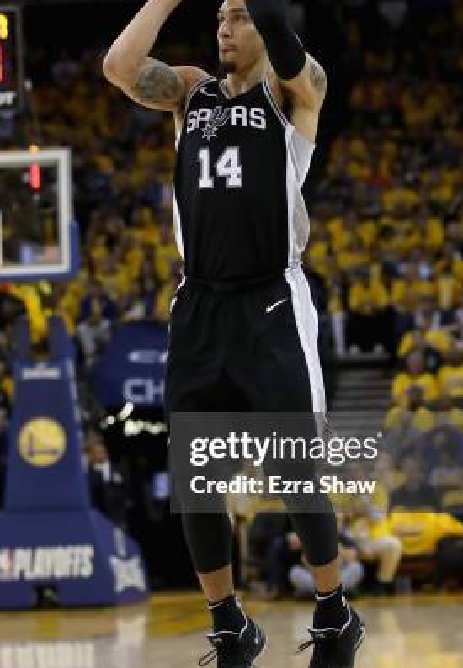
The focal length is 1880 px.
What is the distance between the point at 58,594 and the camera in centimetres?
1672

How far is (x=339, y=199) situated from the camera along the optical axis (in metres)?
22.9

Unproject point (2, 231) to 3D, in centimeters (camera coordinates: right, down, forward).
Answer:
(-187, -84, 1534)

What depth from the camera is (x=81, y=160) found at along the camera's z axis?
984 inches

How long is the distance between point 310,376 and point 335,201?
16.8 m

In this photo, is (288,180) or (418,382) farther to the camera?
(418,382)

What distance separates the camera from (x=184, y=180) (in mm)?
6291

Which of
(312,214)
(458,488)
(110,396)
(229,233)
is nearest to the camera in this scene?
(229,233)

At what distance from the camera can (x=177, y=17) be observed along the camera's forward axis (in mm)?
28120

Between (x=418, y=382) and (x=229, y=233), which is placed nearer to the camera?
(x=229, y=233)

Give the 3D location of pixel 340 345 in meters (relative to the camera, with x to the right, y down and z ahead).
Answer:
(1.18, 0.13, 20.33)

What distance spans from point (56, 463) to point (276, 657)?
5245 mm

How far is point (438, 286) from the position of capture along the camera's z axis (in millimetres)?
20051

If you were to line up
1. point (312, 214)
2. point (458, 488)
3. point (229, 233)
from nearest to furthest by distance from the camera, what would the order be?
1. point (229, 233)
2. point (458, 488)
3. point (312, 214)

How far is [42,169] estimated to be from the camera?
15258 mm

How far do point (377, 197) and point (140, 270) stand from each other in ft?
11.4

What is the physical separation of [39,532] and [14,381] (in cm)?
142

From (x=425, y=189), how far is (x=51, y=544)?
826 cm

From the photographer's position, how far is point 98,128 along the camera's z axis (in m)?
25.8

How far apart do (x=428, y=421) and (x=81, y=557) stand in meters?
3.27

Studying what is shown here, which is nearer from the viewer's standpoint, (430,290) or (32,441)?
(32,441)

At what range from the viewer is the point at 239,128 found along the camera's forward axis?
6.28 meters

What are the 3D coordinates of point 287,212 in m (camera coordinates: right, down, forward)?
(0.18, -0.40, 6.26)
